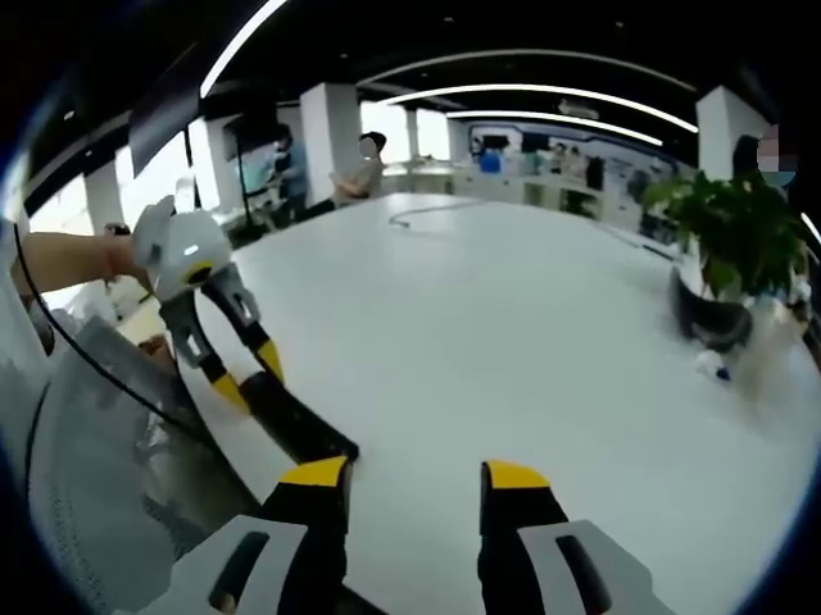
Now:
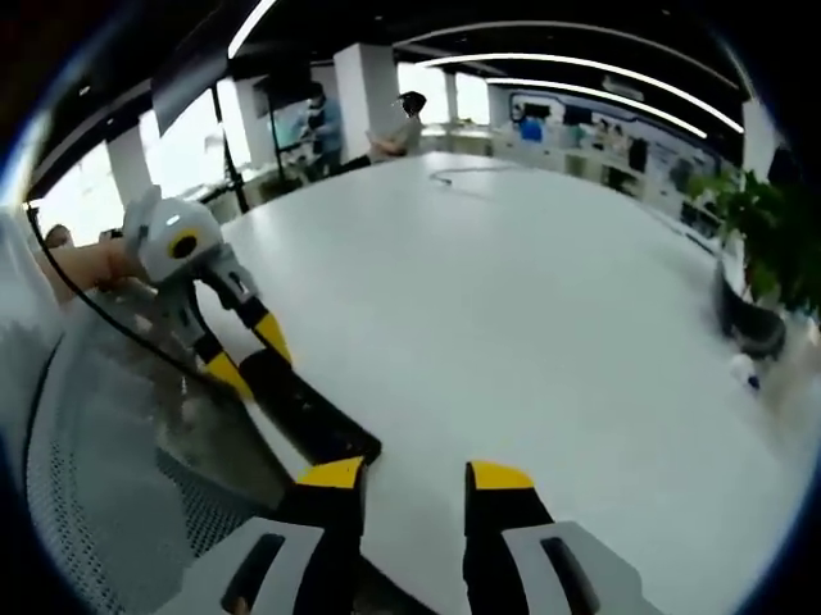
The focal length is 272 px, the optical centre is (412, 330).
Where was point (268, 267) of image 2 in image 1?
hidden
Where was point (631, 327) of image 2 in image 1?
[595, 345]
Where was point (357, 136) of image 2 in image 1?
[321, 179]
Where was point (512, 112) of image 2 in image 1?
[471, 145]
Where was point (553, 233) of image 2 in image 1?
[512, 264]
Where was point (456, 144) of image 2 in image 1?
[417, 183]
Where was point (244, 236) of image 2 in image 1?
hidden
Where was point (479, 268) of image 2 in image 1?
[439, 307]
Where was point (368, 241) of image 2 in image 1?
[333, 287]
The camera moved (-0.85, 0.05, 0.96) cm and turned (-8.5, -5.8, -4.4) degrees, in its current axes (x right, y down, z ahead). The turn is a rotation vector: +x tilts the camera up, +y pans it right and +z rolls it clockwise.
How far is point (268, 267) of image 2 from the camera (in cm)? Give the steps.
In image 1: hidden, so can't triangulate
Depth ≈ 37.3 cm
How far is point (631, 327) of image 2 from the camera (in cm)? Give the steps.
In image 1: (595, 345)
Lens distortion: too large to triangulate
Depth ≈ 22.7 cm
